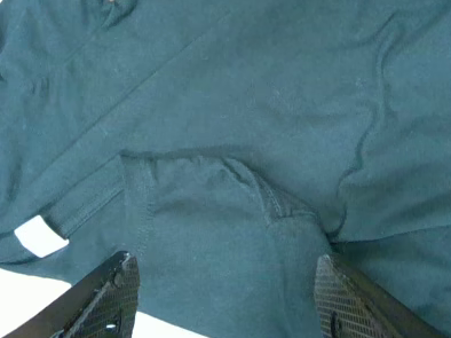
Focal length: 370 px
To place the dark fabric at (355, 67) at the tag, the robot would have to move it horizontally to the left in the image.
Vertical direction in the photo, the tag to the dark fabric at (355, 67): up.
